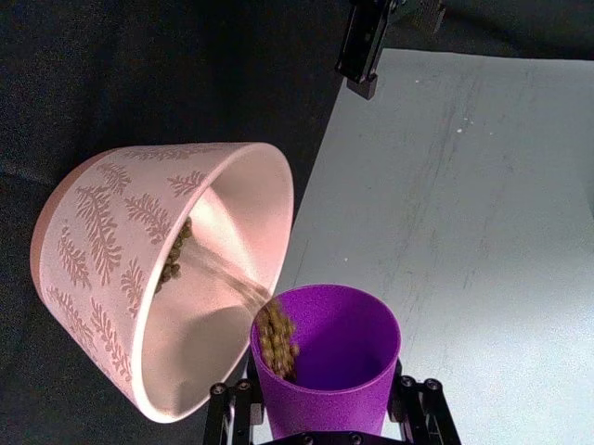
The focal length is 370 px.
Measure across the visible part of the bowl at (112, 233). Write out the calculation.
True span ≈ 11.9 cm
Opposite edges: (79, 344), (279, 151)
Span in pixels = √((279 - 79)² + (344 - 151)²) = 278 px
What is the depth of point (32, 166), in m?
0.147
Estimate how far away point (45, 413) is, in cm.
19.2
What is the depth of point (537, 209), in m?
0.687
